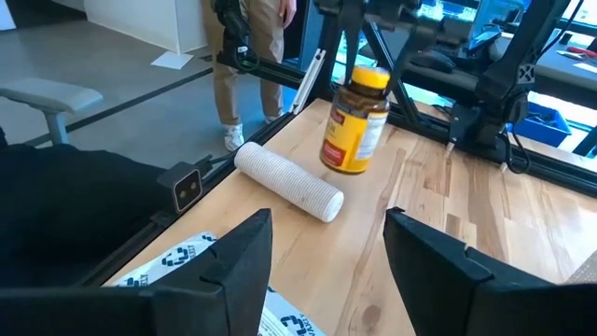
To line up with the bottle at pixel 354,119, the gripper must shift right.
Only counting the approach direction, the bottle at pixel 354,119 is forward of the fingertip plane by 10.6 in.
